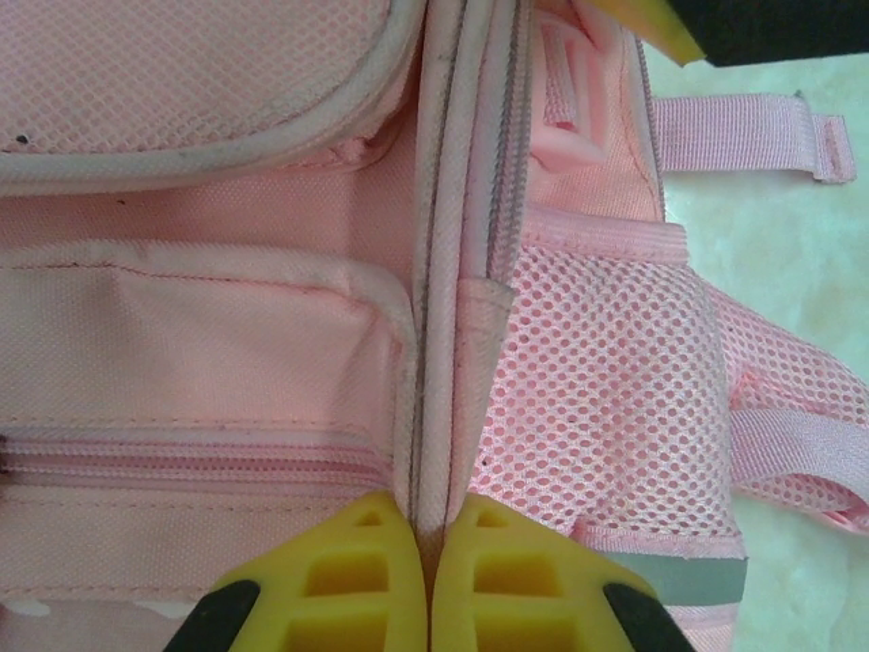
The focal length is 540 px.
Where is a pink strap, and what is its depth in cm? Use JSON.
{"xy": [725, 132], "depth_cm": 19.2}
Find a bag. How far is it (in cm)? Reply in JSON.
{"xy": [281, 211], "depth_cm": 11.2}
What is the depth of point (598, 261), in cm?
12.0
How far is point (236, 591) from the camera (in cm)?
6.2
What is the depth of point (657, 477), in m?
0.111
